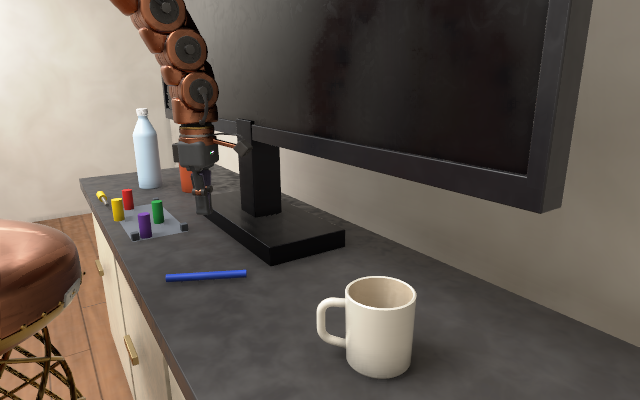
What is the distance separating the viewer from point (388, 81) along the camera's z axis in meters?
0.56

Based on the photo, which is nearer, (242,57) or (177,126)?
(242,57)

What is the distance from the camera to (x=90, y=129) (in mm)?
3243

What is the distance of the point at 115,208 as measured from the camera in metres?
1.07

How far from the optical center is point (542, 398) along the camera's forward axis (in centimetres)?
47.3

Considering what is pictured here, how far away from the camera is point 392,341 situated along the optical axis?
0.49 meters

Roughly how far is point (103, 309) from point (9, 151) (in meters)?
1.81

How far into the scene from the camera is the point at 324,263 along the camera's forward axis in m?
0.83

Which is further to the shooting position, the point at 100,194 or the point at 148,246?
the point at 100,194

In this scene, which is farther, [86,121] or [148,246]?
[86,121]

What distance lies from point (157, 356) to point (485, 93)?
697mm

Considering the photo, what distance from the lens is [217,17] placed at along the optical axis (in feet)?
3.28

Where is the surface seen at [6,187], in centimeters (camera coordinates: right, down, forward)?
(-224.4, -8.9, 303.2)

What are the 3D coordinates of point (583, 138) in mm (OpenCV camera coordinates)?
(547, -128, 879)

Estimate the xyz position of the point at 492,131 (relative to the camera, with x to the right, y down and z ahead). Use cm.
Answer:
(18.0, -7.2, 44.3)

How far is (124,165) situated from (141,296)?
3048 millimetres

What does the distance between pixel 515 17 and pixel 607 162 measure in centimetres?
59.9

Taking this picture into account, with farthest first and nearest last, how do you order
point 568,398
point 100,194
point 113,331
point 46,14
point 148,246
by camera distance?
point 46,14 → point 113,331 → point 100,194 → point 148,246 → point 568,398

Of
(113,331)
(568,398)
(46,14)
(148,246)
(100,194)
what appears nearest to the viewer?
(568,398)

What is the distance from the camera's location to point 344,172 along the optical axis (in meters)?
1.60

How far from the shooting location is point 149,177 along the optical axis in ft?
4.55

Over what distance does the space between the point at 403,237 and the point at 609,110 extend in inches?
27.28

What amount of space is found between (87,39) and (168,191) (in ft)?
7.88
